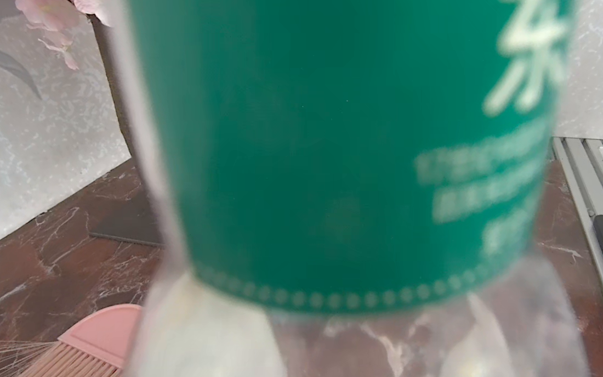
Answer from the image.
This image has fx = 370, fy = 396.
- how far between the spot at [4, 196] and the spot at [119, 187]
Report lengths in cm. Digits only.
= 13.9
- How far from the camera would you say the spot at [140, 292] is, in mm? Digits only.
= 425
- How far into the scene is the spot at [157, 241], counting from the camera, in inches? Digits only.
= 19.3
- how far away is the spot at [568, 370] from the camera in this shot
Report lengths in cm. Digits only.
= 27.0
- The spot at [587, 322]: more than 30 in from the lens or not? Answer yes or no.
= no
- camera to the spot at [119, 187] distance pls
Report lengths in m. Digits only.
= 0.625
